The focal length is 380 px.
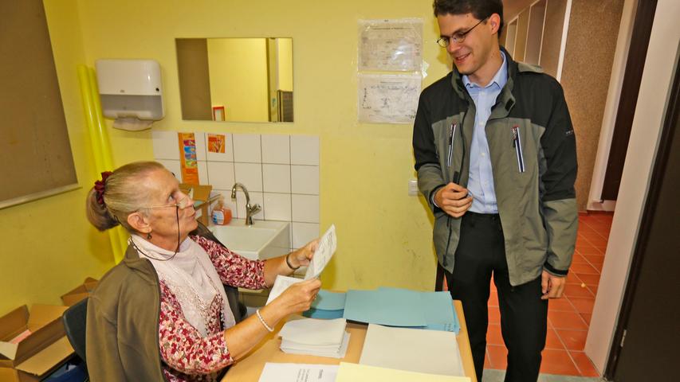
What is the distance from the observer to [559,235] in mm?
1444

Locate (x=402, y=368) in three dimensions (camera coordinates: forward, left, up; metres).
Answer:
(1.00, -0.17, -0.47)

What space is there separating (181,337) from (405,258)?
1654 mm

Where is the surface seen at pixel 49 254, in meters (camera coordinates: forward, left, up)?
(2.19, 1.68, -0.37)

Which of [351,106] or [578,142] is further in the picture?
[578,142]

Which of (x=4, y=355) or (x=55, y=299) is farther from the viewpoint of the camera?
(x=55, y=299)

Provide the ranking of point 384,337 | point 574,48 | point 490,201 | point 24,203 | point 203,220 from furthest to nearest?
1. point 574,48
2. point 203,220
3. point 24,203
4. point 490,201
5. point 384,337

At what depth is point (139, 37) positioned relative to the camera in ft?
7.66

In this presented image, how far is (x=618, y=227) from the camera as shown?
2045 millimetres

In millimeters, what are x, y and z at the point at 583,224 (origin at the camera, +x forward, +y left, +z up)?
(4688, -3021, -420)

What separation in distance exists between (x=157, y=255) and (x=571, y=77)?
5073 millimetres

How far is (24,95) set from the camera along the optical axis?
2002 millimetres

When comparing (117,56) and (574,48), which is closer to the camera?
(117,56)

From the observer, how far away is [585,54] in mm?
4531

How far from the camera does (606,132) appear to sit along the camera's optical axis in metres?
4.57

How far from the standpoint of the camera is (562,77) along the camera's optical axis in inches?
183

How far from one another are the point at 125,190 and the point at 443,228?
1.22 m

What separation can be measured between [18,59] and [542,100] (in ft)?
8.24

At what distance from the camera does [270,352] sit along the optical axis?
1.14 m

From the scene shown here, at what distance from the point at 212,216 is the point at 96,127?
0.92m

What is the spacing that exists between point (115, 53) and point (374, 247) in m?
2.05

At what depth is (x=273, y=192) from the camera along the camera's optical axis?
2477mm

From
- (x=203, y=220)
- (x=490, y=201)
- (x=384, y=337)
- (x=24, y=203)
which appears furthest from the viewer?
(x=203, y=220)
